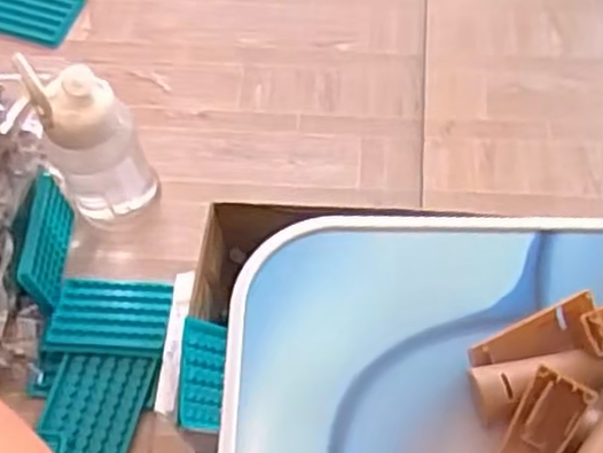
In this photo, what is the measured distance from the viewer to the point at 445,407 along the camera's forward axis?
288 mm

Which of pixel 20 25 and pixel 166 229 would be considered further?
pixel 20 25

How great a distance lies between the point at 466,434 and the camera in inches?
11.12

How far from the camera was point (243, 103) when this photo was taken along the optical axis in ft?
3.331

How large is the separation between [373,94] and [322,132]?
8.1cm

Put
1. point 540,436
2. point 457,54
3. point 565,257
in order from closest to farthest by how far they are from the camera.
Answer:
point 540,436
point 565,257
point 457,54

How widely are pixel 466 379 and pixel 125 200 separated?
690 millimetres

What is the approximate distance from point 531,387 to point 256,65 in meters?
0.829

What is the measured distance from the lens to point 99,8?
3.610ft

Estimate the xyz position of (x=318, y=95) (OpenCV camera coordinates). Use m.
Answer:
(0.021, -0.160, 1.018)

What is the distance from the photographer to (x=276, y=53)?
105.6cm

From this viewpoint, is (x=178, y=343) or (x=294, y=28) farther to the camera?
(x=294, y=28)

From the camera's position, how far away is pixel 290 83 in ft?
3.359

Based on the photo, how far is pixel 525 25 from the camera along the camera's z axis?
1.044 metres

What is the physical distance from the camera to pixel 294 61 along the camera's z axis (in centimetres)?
104.1

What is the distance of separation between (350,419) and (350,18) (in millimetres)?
830

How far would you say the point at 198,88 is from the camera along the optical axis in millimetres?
1034

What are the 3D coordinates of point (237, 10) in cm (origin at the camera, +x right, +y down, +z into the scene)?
(-8.2, -28.1, 109.0)

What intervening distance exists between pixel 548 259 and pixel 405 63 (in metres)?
0.759

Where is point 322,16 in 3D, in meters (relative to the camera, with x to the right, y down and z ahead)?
(0.028, -0.269, 1.066)

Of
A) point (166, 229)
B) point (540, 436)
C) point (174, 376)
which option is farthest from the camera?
point (166, 229)

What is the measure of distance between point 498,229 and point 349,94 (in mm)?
714

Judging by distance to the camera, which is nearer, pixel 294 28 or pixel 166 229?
pixel 166 229
